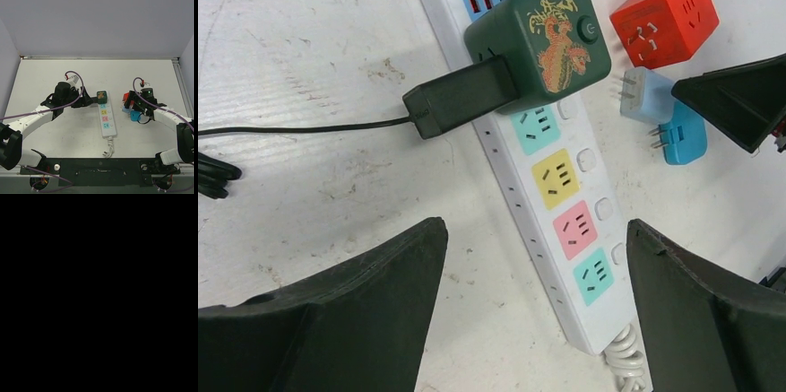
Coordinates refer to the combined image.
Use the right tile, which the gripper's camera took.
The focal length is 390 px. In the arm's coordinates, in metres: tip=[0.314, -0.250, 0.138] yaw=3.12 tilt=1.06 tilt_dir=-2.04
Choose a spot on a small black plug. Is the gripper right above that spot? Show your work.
Small black plug: at (459, 97)
Where the gripper would land: (422, 208)
Offset right in the picture: about -0.006 m (measured in the arm's xy plane; from this camera angle, the point appears right of the landing spot)
Offset up in the picture: about 0.058 m
Picture right, in the arm's axes = (cos(yaw), sin(yaw)) = (cos(3.12), sin(3.12)) = (-1.000, 0.022)
Picture up, in the arm's axes = (-sin(yaw), cos(yaw)) = (-0.022, -1.000)
Move = offset right * picture right + offset up * picture up = -0.006 * (-1.000, 0.022) + 0.058 * (-0.022, -1.000) = (0.005, -0.058) m
Target = tip + move = (0.314, -0.250) + (0.005, -0.058) = (0.319, -0.308) m
Distance to move = sqrt(0.005^2 + (-0.058)^2) = 0.058 m
Lined up (within 0.02 m)? 0.058 >= 0.02, so no
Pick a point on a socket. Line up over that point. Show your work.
Socket: at (565, 187)
Where the gripper would land: (422, 208)
Offset right in the picture: about 0.093 m
Offset up in the picture: about 0.015 m
Picture right, in the arm's axes = (cos(yaw), sin(yaw)) = (cos(3.12), sin(3.12)) = (-1.000, 0.022)
Picture up, in the arm's axes = (-sin(yaw), cos(yaw)) = (-0.022, -1.000)
Move = offset right * picture right + offset up * picture up = 0.093 * (-1.000, 0.022) + 0.015 * (-0.022, -1.000) = (-0.093, -0.013) m
Target = tip + move = (0.314, -0.250) + (-0.093, -0.013) = (0.221, -0.263) m
Distance to move = sqrt((-0.093)^2 + (-0.013)^2) = 0.094 m
Lined up before moving (within 0.02 m)? 0.094 >= 0.02, so no
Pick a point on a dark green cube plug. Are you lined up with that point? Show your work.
Dark green cube plug: at (537, 44)
Where the gripper would land: (422, 208)
Offset right in the picture: about 0.025 m
Offset up in the picture: about 0.086 m
Picture right, in the arm's axes = (cos(yaw), sin(yaw)) = (cos(3.12), sin(3.12)) = (-1.000, 0.022)
Picture up, in the arm's axes = (-sin(yaw), cos(yaw)) = (-0.022, -1.000)
Move = offset right * picture right + offset up * picture up = 0.025 * (-1.000, 0.022) + 0.086 * (-0.022, -1.000) = (-0.027, -0.085) m
Target = tip + move = (0.314, -0.250) + (-0.027, -0.085) = (0.287, -0.335) m
Distance to move = sqrt((-0.027)^2 + (-0.085)^2) = 0.089 m
Lined up (within 0.02 m)? 0.089 >= 0.02, so no
